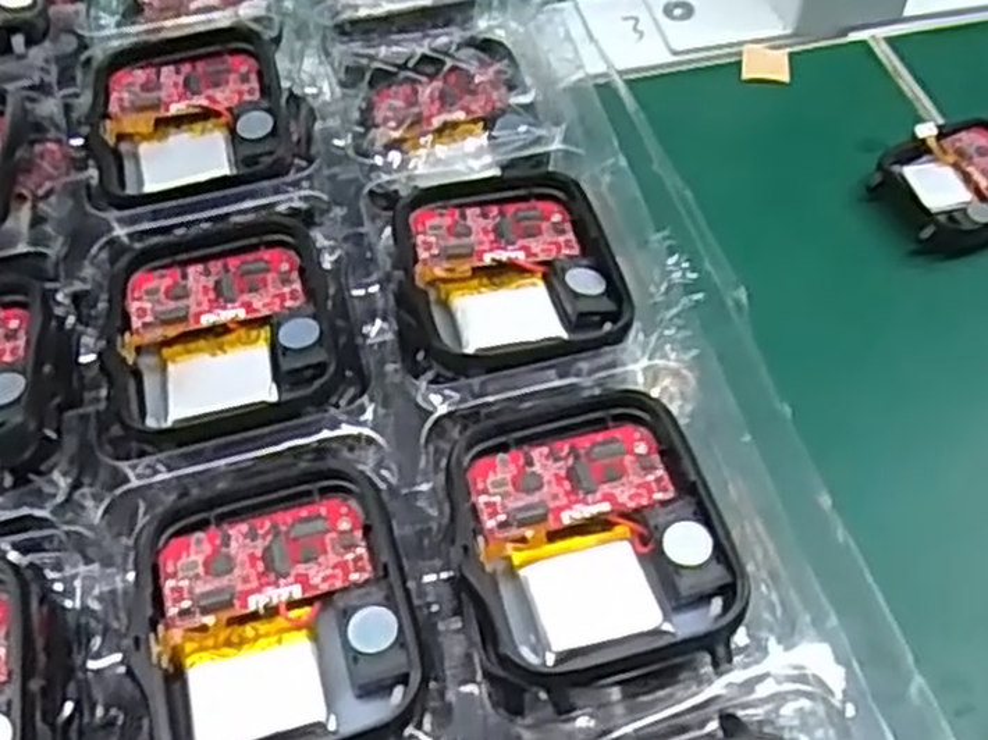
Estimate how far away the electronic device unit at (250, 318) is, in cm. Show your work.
Opposite edges: (104, 365), (346, 305)
Real size ≈ 4.4 cm
Size in the image = √((346 − 104)² + (365 − 305)²) = 249 px
Focal length ≈ 1040 px
Depth = focal length × real size / size in the image = 1040 × 4.4 / 249 = 18.4 cm
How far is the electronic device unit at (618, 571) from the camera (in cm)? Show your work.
Opposite edges: (540, 402), (624, 684)
Real size ≈ 4.4 cm
Size in the image = √((624 − 540)² + (684 − 402)²) = 294 px
Depth = focal length × real size / size in the image = 1040 × 4.4 / 294 = 15.6 cm
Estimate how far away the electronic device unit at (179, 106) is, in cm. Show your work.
Opposite edges: (89, 131), (282, 91)
Real size ≈ 4.1 cm
Size in the image = √((282 − 89)² + (131 − 91)²) = 197 px
Depth = focal length × real size / size in the image = 1040 × 4.1 / 197 = 21.6 cm
